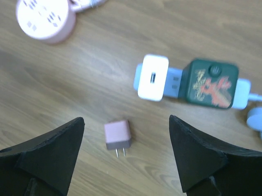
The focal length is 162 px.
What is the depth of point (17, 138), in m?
0.315
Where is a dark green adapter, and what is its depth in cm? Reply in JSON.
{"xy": [211, 84], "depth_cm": 18.8}
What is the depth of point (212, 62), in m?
0.186
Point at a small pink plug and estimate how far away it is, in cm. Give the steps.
Pixel: (117, 134)
Edges: (115, 121), (120, 149)
Span in pixels = sqrt((120 - 115)^2 + (149 - 121)^2) = 28 px
Actual span: about 4.7 cm
Depth = focal length * actual span / span in pixels = 162 * 4.7 / 28 = 27.2 cm
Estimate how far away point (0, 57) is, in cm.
32.1
